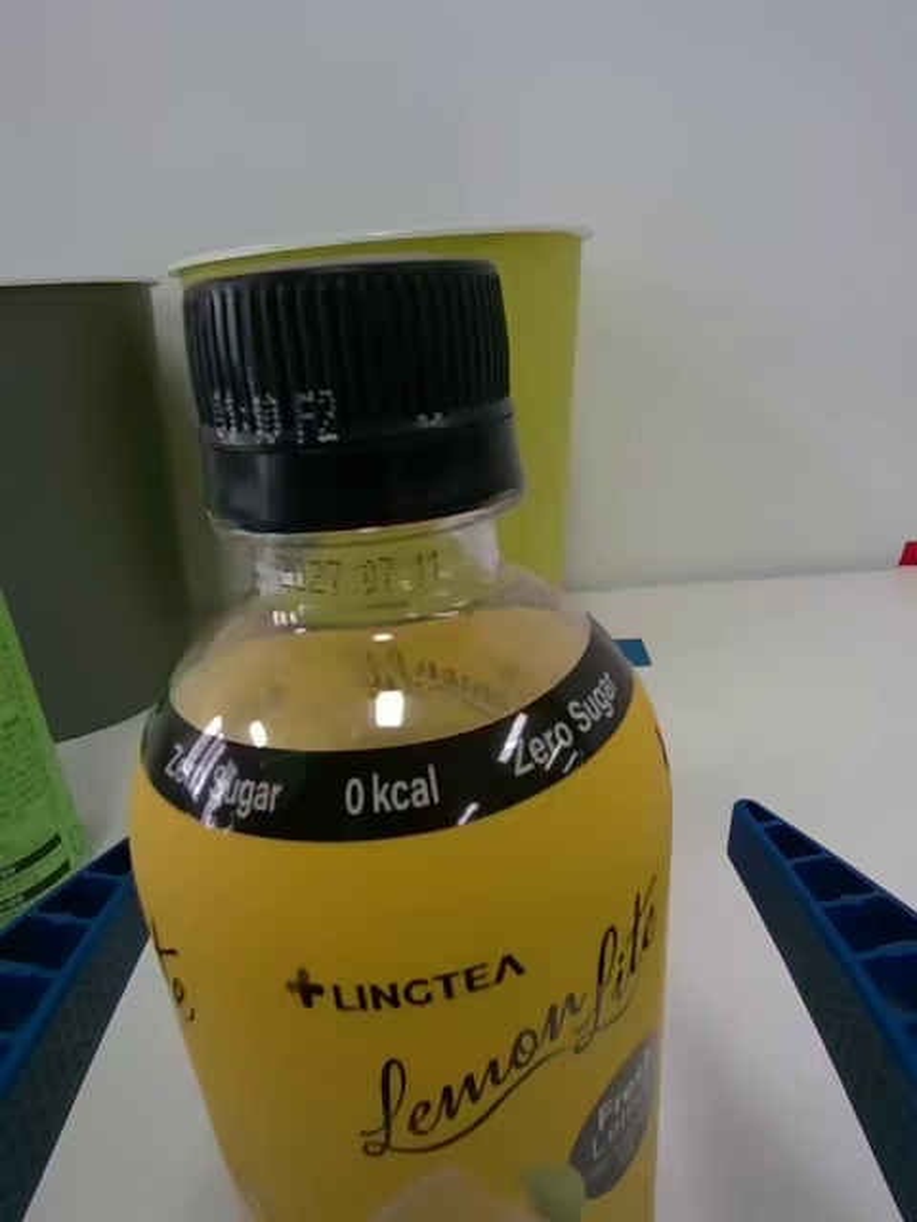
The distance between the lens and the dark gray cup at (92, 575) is 384 mm.
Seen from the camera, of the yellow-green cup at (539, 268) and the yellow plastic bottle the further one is the yellow-green cup.
